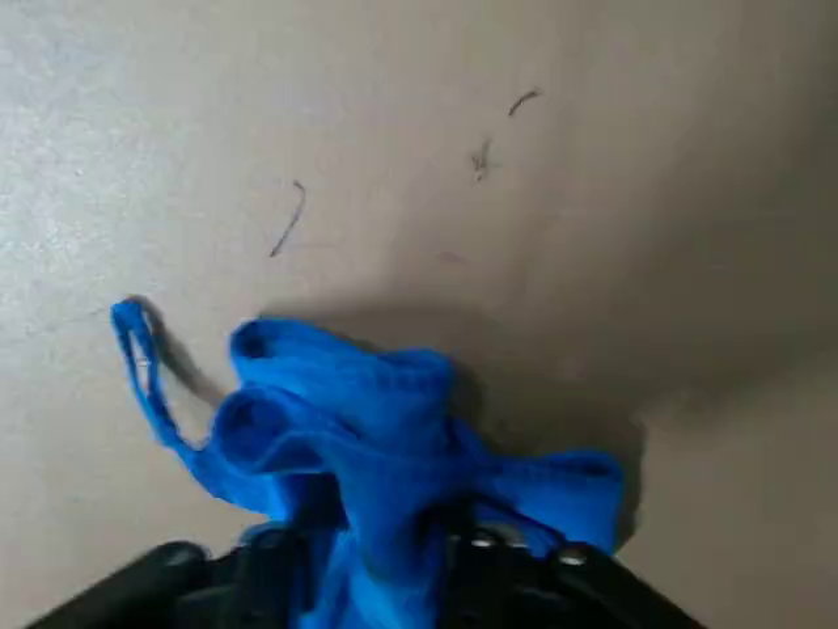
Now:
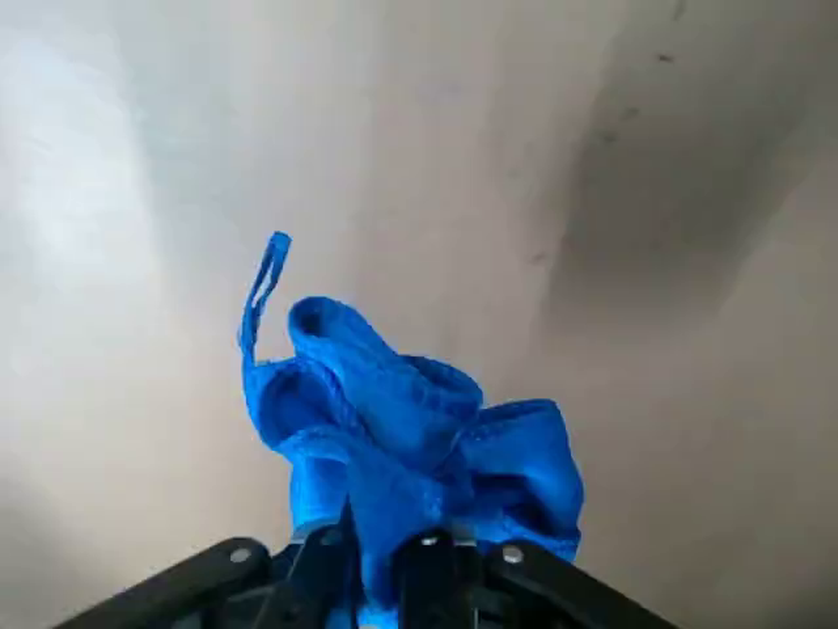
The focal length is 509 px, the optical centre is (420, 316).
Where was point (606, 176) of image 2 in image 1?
[480, 246]
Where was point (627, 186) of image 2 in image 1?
[531, 266]
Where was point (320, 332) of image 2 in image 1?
moved
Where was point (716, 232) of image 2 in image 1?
[735, 351]
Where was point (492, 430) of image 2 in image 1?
moved
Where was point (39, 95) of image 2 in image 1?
out of view
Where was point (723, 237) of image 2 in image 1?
[749, 360]
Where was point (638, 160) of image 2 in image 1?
[547, 210]
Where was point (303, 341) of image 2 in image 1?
moved
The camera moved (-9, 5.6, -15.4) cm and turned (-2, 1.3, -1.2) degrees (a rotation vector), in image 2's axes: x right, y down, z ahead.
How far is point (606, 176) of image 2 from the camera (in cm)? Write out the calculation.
In image 1: (480, 246)
Lens distortion: small
Corrected for the turn = (480, 246) rotated by (2, -1.3, 1.2) degrees = (470, 229)
Shift in x = 470 - 606 = -136 px
Pixels from centre = 470 - 420 = 50 px
Depth = (focal length × move right - pixels from centre × move ahead) / shift = (509 × (-9) - 50 × (-15.4)) / (-136) = (-4581 - (-770)) / (-136) = -3811 / (-136) = 28.0 cm
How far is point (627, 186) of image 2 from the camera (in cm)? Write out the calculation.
In image 1: (531, 266)
Lens distortion: small
Corrected for the turn = (531, 266) rotated by (2, -1.3, 1.2) degrees = (521, 250)
Shift in x = 521 - 627 = -106 px
Pixels from centre = 521 - 420 = 101 px
Depth = (focal length × move right - pixels from centre × move ahead) / shift = (509 × (-9) - 101 × (-15.4)) / (-106) = (-4581 - (-1555.4)) / (-106) = -3025.6 / (-106) = 28.5 cm
